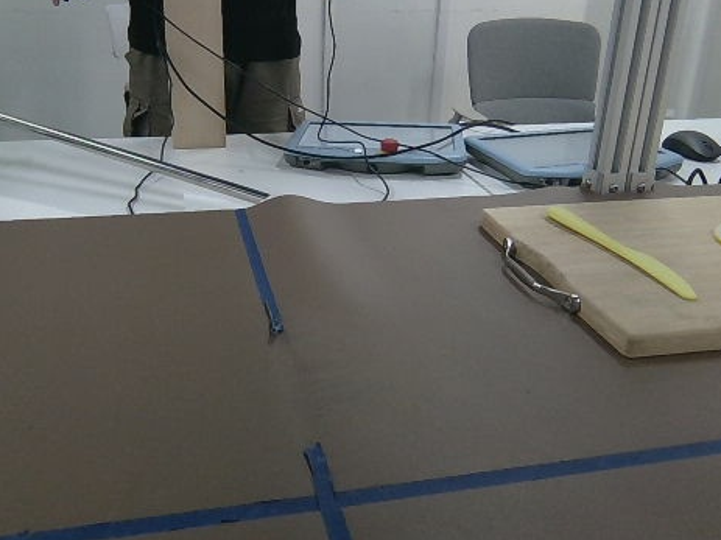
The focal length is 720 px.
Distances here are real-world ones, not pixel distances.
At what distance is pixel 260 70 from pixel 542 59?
1112 mm

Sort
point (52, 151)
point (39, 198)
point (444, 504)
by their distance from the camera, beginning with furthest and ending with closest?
point (52, 151)
point (39, 198)
point (444, 504)

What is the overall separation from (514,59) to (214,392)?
6.892ft

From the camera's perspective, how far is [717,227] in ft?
2.073

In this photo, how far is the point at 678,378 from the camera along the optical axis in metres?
0.454

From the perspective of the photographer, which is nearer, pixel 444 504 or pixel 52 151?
pixel 444 504

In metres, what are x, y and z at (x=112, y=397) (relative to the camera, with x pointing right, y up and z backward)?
(-0.141, -0.073, -0.409)

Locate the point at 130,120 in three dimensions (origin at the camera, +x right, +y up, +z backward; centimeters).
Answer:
(-51.6, 33.5, -158.5)

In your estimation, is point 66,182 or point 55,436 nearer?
point 55,436

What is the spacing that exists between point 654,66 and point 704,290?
0.279 meters

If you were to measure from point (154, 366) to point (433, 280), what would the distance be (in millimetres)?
227

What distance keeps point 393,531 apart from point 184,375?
0.166 meters

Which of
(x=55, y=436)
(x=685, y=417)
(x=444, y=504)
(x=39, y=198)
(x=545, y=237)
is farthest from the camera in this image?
(x=39, y=198)

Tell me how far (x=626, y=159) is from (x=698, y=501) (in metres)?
0.460

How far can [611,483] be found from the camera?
1.203ft

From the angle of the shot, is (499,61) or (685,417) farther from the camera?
(499,61)

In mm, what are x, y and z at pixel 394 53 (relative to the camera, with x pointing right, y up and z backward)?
(127, 802, -2659)

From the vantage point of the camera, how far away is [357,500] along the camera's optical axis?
1.136 feet

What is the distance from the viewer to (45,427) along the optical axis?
1.253ft

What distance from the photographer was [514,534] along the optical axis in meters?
0.332

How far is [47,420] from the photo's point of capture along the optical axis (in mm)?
388

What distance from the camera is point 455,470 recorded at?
1.210ft

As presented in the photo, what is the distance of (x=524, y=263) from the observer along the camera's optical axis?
1.961ft
